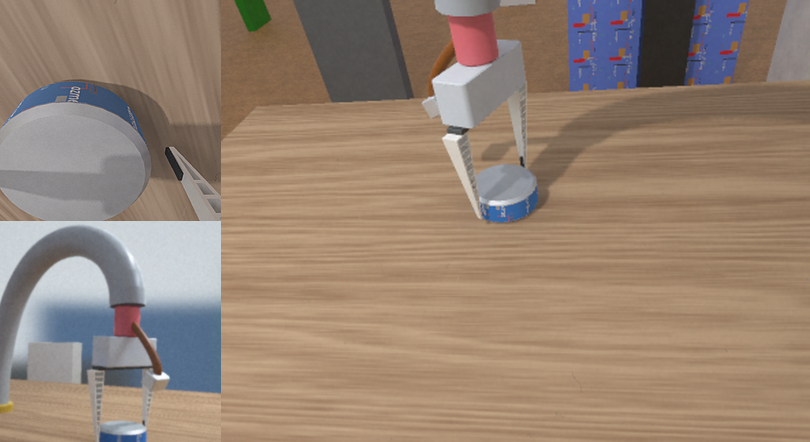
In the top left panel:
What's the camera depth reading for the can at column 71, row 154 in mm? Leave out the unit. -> 94
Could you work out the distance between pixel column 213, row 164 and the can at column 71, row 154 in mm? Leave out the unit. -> 110
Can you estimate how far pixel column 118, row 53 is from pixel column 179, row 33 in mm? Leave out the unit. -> 32
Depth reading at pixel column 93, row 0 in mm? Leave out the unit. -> 95
